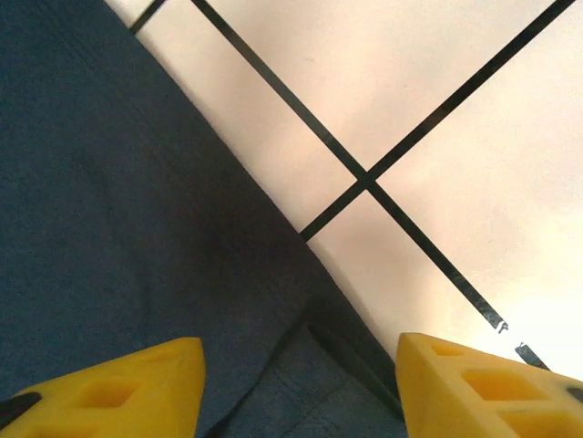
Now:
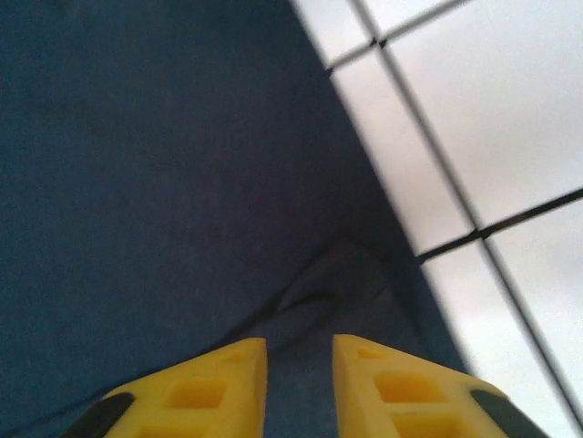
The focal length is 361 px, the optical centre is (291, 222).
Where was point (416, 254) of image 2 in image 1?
[128, 28]
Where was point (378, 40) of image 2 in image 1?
out of view
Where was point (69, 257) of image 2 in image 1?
out of view
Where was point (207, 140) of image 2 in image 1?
out of view
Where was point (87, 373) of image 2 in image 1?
out of view
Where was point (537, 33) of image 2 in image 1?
out of view
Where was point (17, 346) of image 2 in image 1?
out of view
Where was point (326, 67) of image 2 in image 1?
out of view
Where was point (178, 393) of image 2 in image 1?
on the gripper
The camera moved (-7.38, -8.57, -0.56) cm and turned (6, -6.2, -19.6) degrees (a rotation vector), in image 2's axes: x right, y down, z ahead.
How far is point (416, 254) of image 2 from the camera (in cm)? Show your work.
In image 1: (128, 28)
Lens distortion: small
With the camera's turn undone = (128, 28) rotated by (-6, 6.2, 19.6) degrees = (241, 46)
Shift in y = 46 - 254 = -208 px
Pixels from centre = 46 - 222 = -176 px
Depth = (focal length * move down - pixels from centre * move ahead) / shift = (361 * (-8.57) - (-176) * (-0.56)) / (-208) = (-3093.77 - 98.56) / (-208) = -3192.33 / (-208) = 15.3 cm
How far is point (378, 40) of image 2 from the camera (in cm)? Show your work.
In image 1: out of view, so can't triangulate
Depth ≈ 17.1 cm
